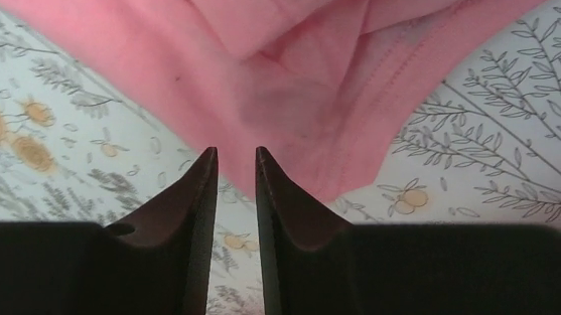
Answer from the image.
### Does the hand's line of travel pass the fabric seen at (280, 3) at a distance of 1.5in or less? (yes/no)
no

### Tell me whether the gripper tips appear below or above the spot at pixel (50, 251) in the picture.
above

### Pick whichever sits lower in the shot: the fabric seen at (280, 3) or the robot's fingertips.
the robot's fingertips

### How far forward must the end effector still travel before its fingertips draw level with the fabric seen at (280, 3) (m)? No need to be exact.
0.03m

